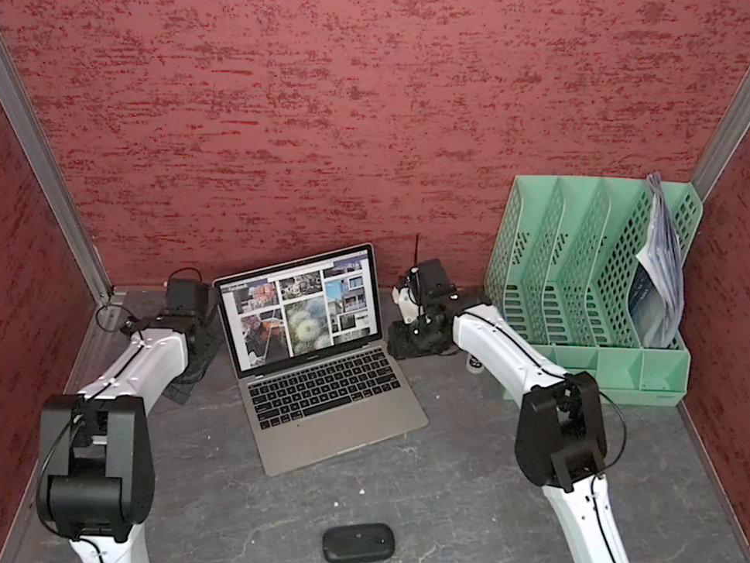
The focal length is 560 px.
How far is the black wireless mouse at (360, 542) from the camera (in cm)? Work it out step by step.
Edge pixels: (323, 542), (396, 542)
True size ≈ 11.3 cm
Size in the image = 396 − 323 = 73 px
Distance = focal length × true size / size in the image = 560 × 11.3 / 73 = 86.7 cm
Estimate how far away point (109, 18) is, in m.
0.838
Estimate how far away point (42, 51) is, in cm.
87.5
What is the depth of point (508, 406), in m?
1.047
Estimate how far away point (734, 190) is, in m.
0.976
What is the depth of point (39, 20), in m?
0.841
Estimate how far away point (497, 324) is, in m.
0.766
